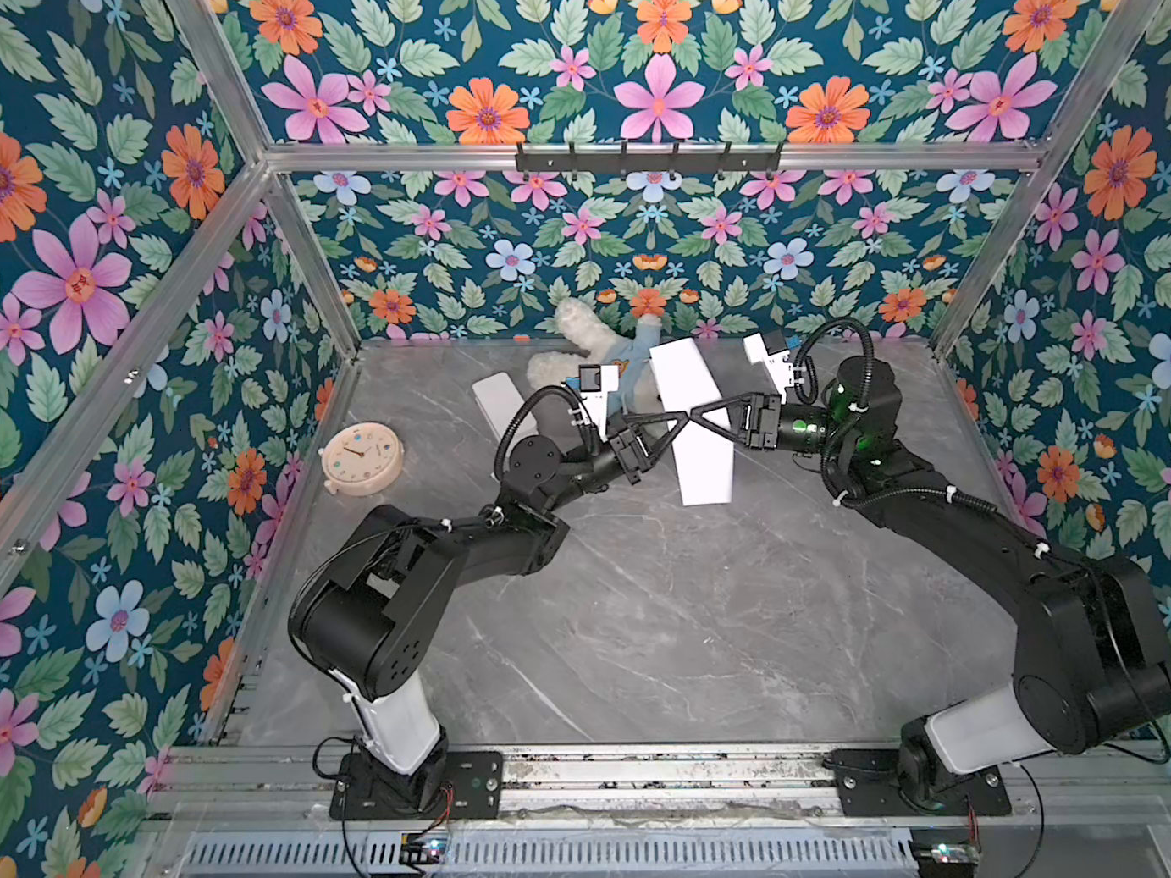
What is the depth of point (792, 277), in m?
1.15
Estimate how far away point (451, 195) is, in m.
1.02
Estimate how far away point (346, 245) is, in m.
1.08
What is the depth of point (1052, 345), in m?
0.97
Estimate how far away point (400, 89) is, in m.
0.87
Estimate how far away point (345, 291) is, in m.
1.17
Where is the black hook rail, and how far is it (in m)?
(572, 162), 0.935 m
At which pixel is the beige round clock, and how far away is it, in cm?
(359, 458), 102.3 cm
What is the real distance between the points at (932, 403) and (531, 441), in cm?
81.8
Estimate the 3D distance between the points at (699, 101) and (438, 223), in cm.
46.8
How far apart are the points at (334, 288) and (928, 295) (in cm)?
111.6
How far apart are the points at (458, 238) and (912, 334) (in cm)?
90.7
